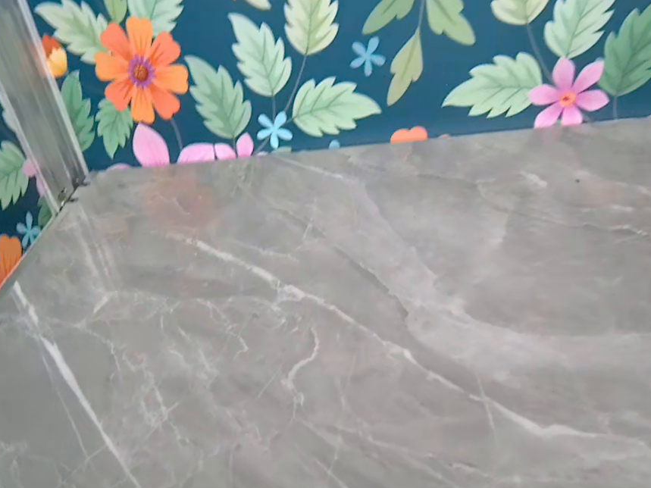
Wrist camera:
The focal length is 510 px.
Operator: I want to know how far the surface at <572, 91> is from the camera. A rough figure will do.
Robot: 18 inches
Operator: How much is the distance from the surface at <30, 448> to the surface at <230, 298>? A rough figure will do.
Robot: 5 inches
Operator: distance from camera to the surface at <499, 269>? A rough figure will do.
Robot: 12 inches
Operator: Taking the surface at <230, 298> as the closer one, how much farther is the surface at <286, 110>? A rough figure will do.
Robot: 7 inches
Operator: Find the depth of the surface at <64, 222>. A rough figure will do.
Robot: 16 inches
